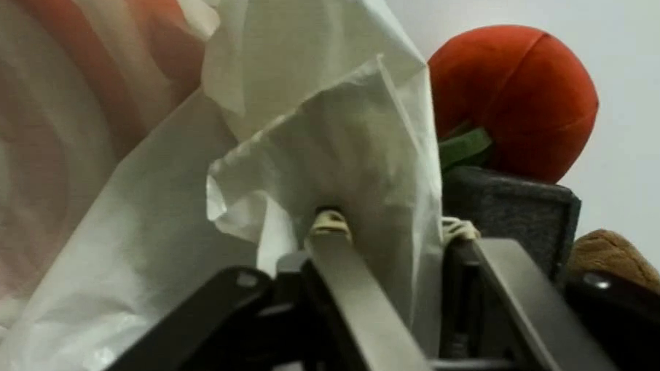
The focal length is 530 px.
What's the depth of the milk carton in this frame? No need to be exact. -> This image doesn't seem to have a milk carton in it.
How much is the distance from the spot at pixel (60, 89) to the dark grey block at (508, 209)? No need to be exact. -> approximately 177 mm
